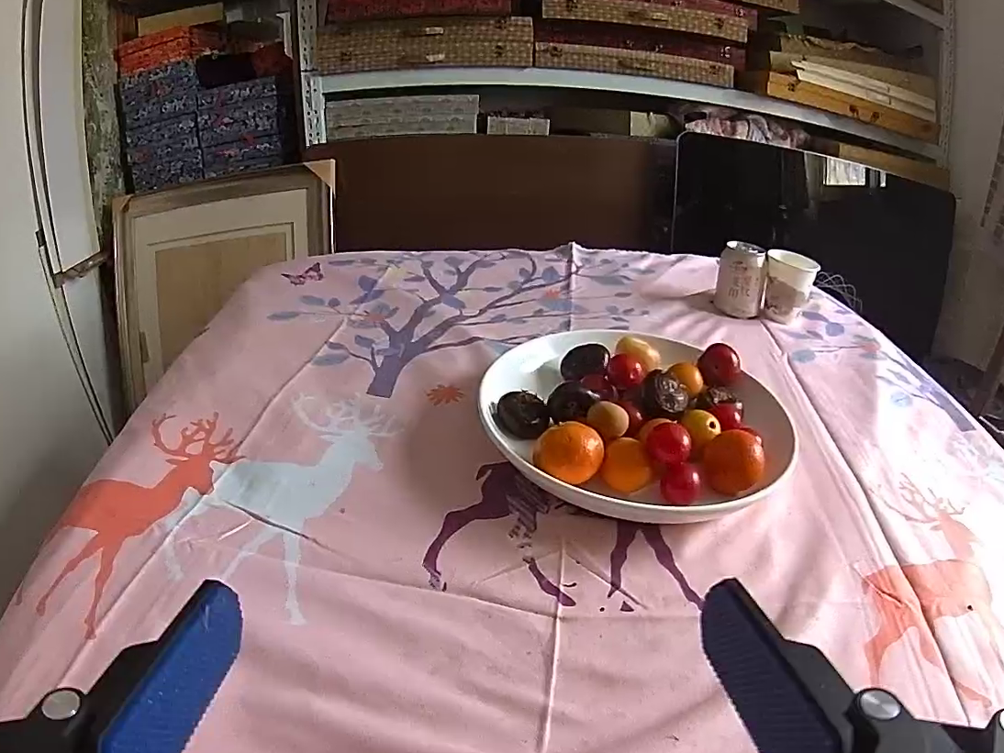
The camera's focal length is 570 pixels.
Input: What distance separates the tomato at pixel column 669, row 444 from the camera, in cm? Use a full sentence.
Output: Measured from the camera, the tomato at pixel column 669, row 444 is 35 centimeters away.
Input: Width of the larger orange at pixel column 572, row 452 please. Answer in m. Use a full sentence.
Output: The estimated width of the larger orange at pixel column 572, row 452 is 0.04 meters.
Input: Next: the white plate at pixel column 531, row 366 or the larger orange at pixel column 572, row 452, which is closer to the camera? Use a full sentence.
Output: In this photo, of the white plate at pixel column 531, row 366 and the larger orange at pixel column 572, row 452, the one closer to the camera is the larger orange.
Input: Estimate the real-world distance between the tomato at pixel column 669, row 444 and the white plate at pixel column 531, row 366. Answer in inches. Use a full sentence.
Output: The tomato at pixel column 669, row 444 and the white plate at pixel column 531, row 366 are 7 inches apart.
